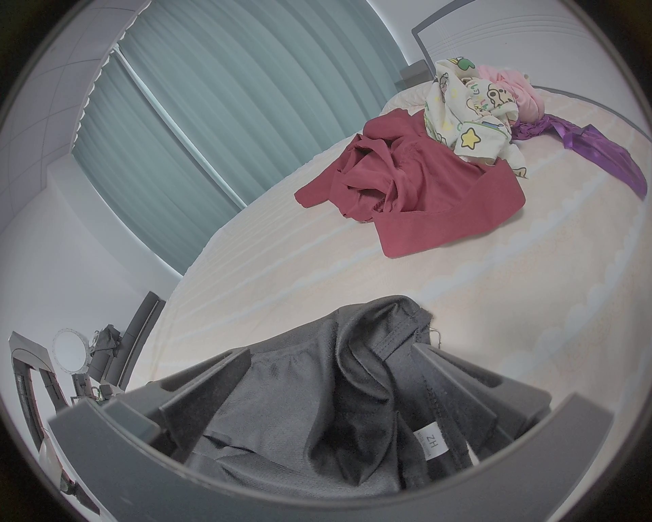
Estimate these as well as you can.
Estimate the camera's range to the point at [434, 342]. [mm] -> The point at [434, 342] sits about 101 mm away.
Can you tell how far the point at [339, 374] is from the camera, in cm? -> Approximately 10.8 cm.
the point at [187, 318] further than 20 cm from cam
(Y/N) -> Y
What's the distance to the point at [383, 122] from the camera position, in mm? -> Estimated at 249 mm.
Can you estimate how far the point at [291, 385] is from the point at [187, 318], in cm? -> Just about 46.8 cm.
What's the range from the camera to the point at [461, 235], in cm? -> Roughly 12.4 cm.
